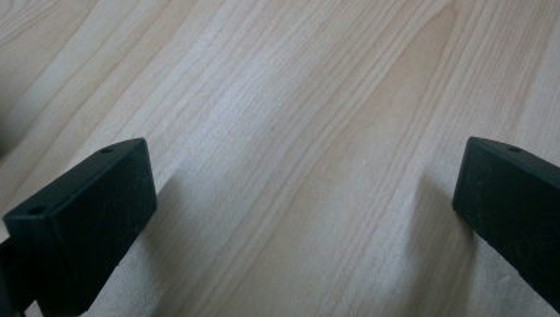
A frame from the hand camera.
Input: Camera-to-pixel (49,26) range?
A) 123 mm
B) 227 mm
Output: A
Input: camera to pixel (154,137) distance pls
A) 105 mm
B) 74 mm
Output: A
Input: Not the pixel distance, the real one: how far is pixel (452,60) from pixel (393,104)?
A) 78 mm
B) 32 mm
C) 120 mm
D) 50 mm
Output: B
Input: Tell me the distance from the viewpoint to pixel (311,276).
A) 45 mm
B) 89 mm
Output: B
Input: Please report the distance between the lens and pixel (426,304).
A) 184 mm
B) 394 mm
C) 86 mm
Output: C
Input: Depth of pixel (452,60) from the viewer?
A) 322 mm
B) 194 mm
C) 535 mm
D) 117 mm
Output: D
